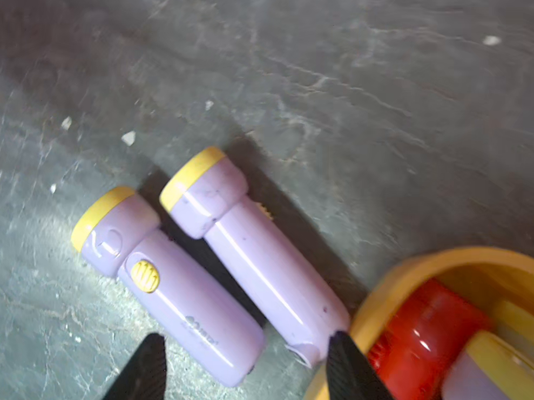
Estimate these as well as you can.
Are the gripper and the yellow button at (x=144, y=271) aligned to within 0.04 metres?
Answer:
no
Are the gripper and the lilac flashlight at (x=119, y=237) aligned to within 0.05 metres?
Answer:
no
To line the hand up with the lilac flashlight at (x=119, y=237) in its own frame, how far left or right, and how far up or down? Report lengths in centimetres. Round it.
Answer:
left by 7 centimetres, down by 4 centimetres
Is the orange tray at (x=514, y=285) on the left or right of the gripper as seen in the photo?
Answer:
right
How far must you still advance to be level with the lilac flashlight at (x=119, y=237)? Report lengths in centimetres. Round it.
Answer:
9 centimetres
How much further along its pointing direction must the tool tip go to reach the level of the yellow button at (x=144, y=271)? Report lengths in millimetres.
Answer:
87 millimetres
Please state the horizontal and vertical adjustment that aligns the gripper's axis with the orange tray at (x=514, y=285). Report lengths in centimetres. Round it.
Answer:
right by 13 centimetres, down by 4 centimetres
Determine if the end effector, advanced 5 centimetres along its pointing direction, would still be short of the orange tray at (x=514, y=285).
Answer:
yes
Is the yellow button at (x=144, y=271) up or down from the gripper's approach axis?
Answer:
down
